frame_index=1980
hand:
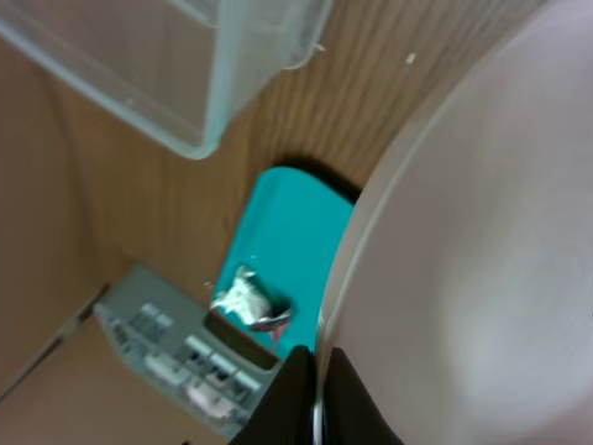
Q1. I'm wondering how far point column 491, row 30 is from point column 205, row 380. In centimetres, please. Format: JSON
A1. {"value_cm": 74.7}

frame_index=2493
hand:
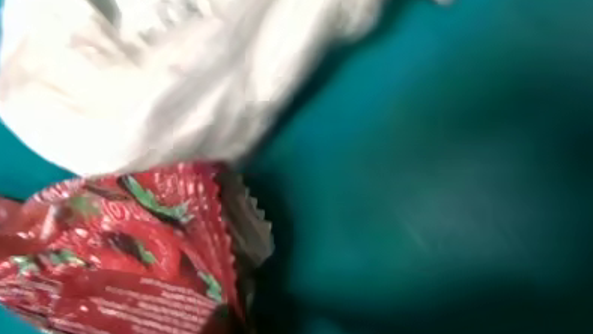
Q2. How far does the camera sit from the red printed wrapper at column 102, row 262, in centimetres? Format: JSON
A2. {"value_cm": 11.5}

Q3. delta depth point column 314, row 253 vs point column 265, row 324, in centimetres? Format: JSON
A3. {"value_cm": 2.7}

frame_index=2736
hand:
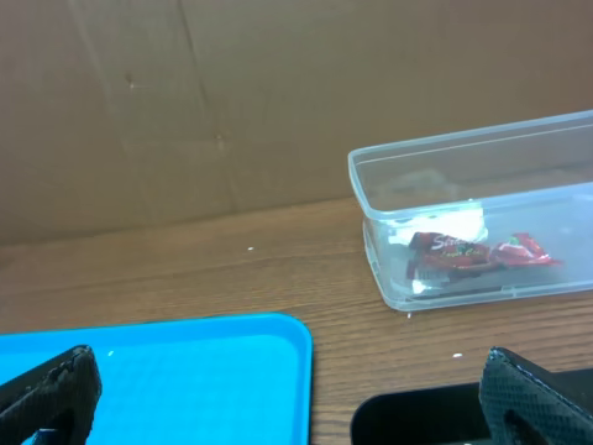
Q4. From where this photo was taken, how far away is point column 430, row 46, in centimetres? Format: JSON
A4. {"value_cm": 52.9}

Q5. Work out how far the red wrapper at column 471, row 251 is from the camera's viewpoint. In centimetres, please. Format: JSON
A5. {"value_cm": 34.5}

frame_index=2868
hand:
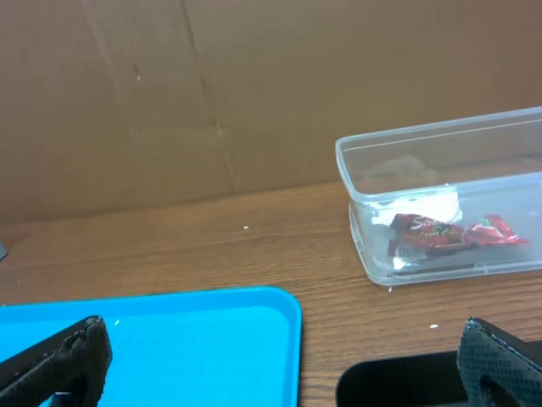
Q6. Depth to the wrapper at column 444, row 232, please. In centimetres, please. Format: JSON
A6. {"value_cm": 34.0}

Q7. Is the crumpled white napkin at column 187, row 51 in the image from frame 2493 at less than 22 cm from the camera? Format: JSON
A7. {"value": true}

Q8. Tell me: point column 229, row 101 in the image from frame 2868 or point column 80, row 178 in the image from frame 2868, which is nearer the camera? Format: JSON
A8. {"value": "point column 229, row 101 in the image from frame 2868"}

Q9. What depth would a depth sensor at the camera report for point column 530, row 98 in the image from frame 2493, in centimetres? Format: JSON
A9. {"value_cm": 9.1}

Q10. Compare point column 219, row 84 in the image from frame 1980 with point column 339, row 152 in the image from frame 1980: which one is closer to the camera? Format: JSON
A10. {"value": "point column 219, row 84 in the image from frame 1980"}

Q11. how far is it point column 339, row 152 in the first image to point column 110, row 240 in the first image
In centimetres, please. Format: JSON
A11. {"value_cm": 60.3}

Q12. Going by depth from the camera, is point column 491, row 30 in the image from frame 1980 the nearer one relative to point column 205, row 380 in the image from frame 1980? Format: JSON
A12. {"value": true}

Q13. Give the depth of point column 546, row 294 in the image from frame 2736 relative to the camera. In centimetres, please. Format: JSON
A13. {"value_cm": 36.5}

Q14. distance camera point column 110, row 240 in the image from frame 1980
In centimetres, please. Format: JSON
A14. {"value_cm": 76.6}

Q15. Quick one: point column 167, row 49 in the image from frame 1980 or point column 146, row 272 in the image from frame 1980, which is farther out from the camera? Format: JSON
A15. {"value": "point column 146, row 272 in the image from frame 1980"}

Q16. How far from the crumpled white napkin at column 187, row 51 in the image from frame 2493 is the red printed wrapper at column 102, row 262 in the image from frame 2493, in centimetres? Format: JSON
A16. {"value_cm": 5.8}

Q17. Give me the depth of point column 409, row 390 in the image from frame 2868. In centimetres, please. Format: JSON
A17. {"value_cm": 25.1}

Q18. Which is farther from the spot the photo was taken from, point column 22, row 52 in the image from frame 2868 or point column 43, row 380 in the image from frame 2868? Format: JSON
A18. {"value": "point column 22, row 52 in the image from frame 2868"}

